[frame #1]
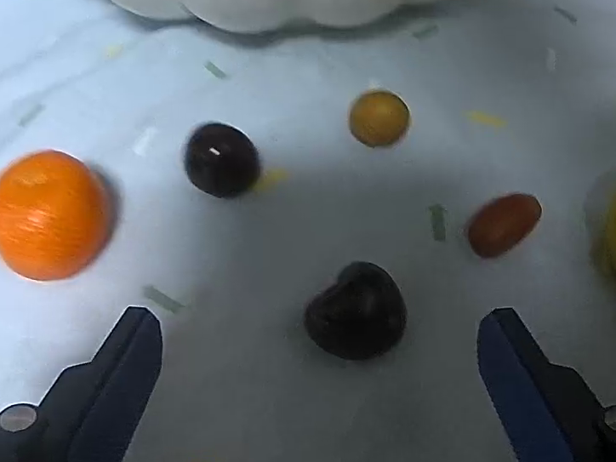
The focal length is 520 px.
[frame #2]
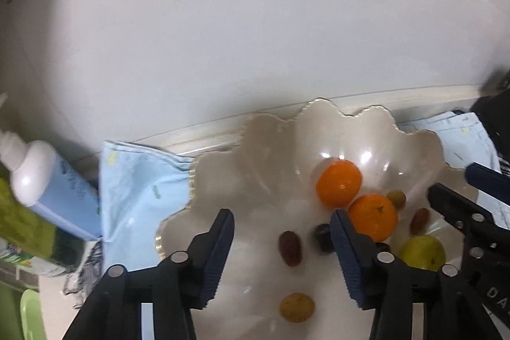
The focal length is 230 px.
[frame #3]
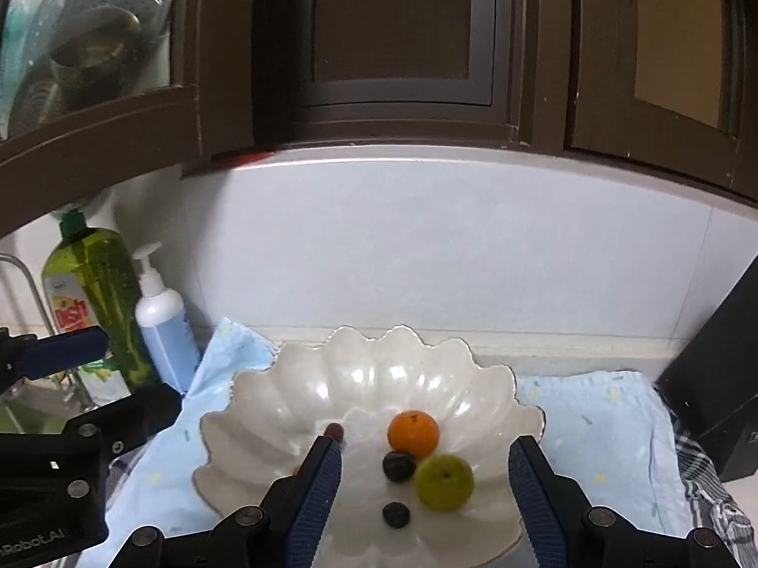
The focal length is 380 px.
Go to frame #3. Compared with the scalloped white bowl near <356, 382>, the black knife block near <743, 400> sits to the right in the photo.
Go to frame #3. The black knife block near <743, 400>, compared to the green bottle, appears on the right side in the image.
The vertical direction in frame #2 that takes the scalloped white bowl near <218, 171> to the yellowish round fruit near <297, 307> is down.
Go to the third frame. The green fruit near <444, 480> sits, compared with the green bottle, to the right in the photo.
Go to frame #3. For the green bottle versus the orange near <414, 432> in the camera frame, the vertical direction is up.
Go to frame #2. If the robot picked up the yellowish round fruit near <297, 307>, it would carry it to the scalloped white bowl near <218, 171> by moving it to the left in the frame.
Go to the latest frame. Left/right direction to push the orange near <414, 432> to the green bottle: left.
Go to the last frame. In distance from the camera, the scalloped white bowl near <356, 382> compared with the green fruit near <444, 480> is farther.
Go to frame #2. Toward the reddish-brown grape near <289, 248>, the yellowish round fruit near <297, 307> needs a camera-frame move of 5 millimeters to the left, 38 millimeters up and 35 millimeters forward.
